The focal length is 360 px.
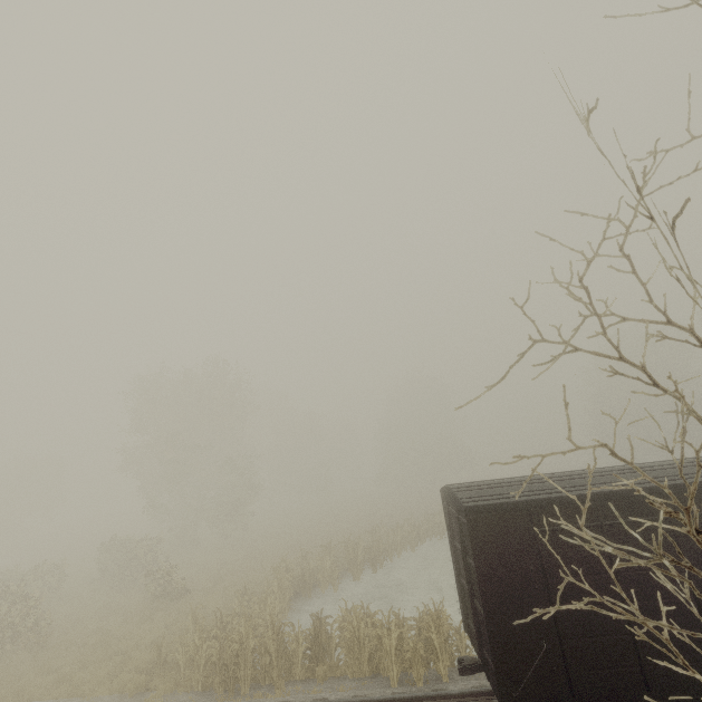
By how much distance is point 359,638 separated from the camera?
10.8m

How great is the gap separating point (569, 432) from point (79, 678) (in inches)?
705

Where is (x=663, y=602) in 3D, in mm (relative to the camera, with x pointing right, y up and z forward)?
(5972, -4848, 6841)

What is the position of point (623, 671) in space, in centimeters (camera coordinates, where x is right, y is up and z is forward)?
(503, -597, 661)

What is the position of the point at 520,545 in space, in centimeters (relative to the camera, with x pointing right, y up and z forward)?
(347, -402, 731)

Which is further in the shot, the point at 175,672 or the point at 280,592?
the point at 280,592

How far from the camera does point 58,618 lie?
1813 cm

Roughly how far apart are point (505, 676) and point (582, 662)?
1.46 meters

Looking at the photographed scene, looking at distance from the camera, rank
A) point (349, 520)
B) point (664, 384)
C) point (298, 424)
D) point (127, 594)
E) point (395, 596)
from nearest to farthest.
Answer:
point (395, 596)
point (127, 594)
point (349, 520)
point (664, 384)
point (298, 424)

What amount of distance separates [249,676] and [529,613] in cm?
850

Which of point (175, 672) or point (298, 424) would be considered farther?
point (298, 424)

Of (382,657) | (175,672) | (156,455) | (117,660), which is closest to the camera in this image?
(382,657)

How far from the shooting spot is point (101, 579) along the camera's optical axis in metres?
24.3

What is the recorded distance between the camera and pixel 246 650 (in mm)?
10649

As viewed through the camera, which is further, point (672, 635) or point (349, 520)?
point (349, 520)

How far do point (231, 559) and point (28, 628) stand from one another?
13.0m

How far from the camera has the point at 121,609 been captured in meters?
18.0

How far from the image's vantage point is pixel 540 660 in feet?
22.2
